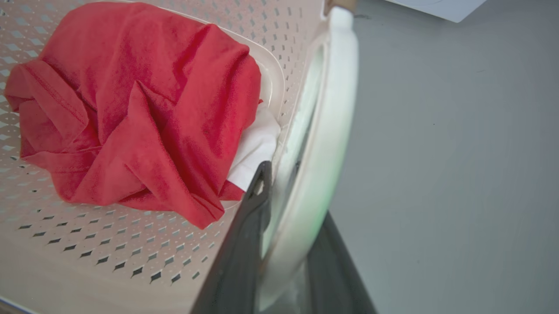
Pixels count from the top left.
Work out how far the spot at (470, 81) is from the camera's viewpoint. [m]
Approximately 0.388 m
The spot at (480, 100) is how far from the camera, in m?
Approximately 0.379 m
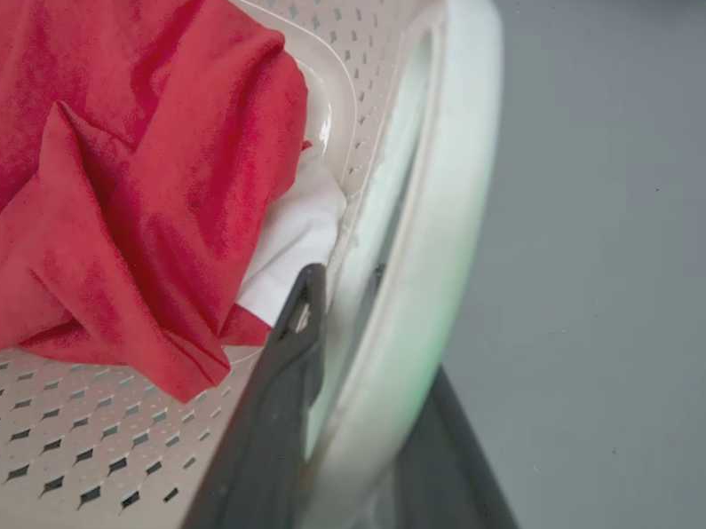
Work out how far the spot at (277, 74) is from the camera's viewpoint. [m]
Approximately 0.206 m
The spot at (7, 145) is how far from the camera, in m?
Approximately 0.197 m
